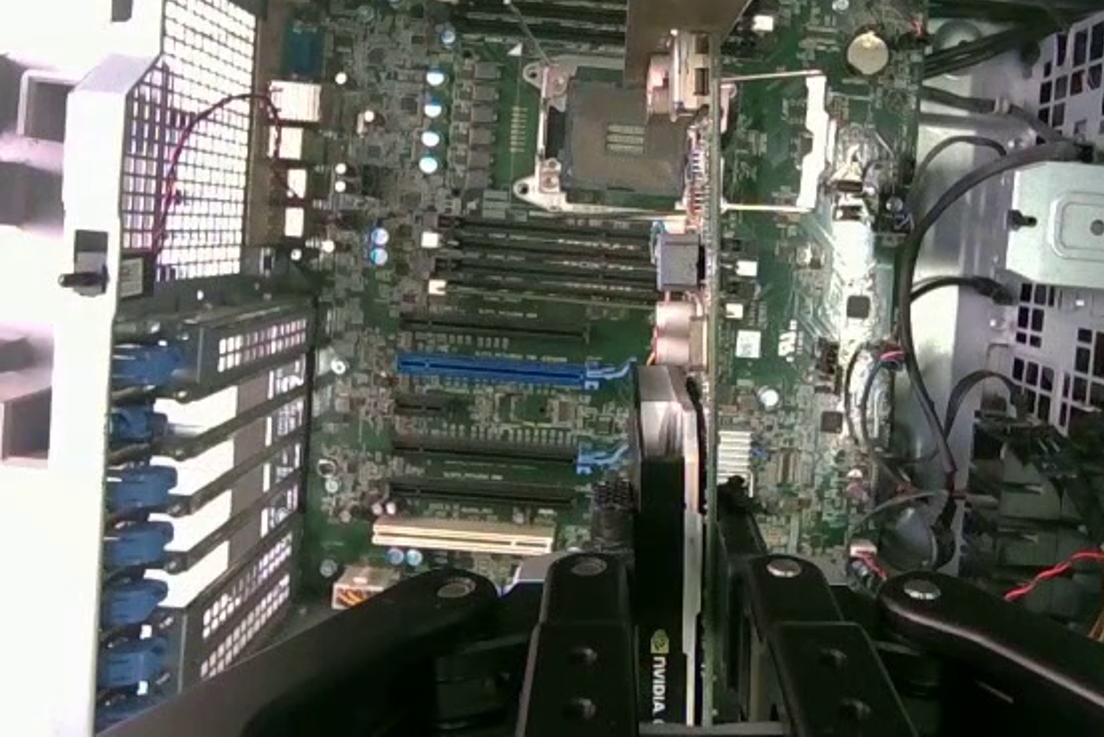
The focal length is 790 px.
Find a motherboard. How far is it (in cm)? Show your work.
Location: (500, 246)
Edge pixels: (311, 268), (903, 233)
Span in the image = √((903 − 311)² + (268 − 233)²) = 593 px
Physical span ≈ 28.8 cm
Depth = focal length × physical span / span in the image = 790 × 28.8 / 593 = 38.4 cm
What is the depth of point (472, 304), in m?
0.380
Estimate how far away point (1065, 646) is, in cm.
8.8
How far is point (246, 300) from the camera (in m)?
0.335
